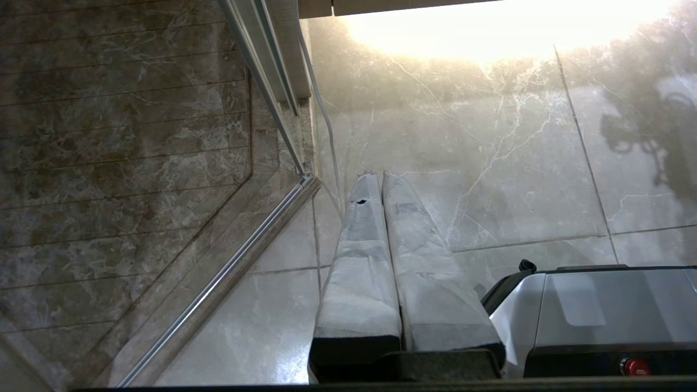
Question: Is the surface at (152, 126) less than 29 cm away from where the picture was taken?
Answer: No.

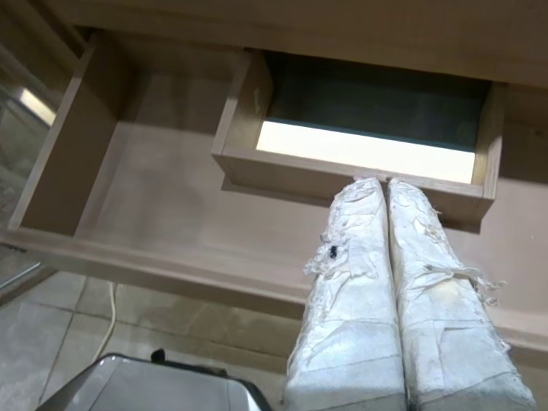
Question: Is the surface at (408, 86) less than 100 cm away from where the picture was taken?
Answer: Yes.

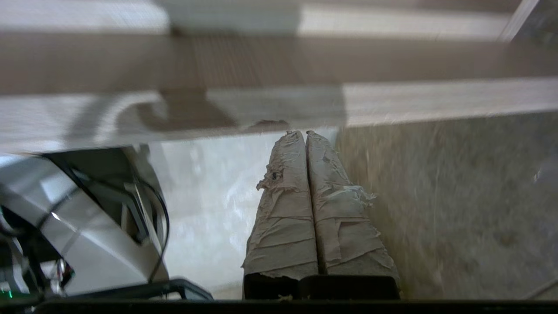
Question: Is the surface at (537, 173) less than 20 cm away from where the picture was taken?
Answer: No.

